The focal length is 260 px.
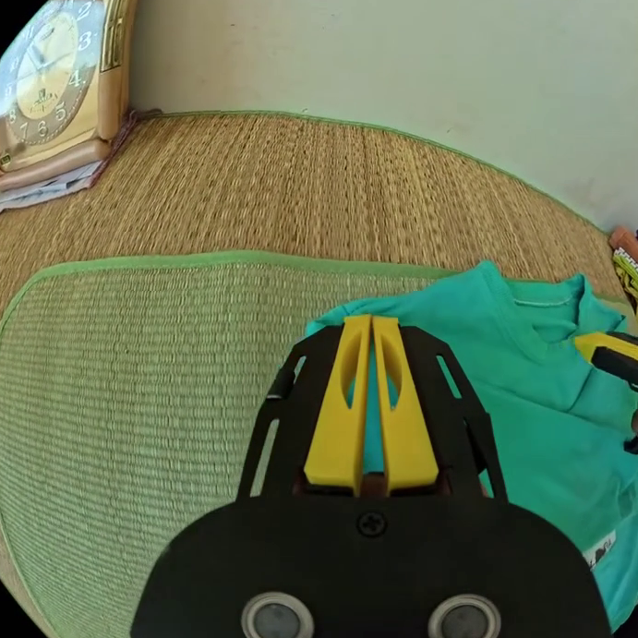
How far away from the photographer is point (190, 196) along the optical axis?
294mm

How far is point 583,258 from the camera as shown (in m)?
0.407

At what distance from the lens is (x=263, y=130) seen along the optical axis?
36.0 cm

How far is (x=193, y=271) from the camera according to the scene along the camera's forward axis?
0.252 metres

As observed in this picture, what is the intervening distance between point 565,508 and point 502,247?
404 millimetres

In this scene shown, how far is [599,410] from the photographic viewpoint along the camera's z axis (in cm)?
22.7

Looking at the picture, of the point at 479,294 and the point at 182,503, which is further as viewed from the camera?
the point at 479,294

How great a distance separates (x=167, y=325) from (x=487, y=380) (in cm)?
33.0

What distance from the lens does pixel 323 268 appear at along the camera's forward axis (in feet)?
0.892

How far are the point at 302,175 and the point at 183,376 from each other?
28.1 cm

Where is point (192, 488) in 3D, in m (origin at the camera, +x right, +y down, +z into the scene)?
(-0.113, 0.137, 0.180)

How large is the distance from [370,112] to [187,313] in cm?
44.9

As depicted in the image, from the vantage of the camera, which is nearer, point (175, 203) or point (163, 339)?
point (163, 339)

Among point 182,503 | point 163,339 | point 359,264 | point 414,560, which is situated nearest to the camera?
point 414,560

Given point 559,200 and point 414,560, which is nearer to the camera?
point 414,560

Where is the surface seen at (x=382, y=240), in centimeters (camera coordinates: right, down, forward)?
(7.5, -9.6, 30.2)

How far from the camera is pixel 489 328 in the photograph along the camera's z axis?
0.816 ft

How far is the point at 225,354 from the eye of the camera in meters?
0.224

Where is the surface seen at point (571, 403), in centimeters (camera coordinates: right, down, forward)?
(34.0, 11.7, 23.3)

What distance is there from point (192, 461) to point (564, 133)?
0.829 m

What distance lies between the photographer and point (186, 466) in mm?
186

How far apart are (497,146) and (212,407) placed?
670 mm

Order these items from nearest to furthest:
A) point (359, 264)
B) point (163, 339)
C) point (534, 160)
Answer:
point (163, 339), point (359, 264), point (534, 160)
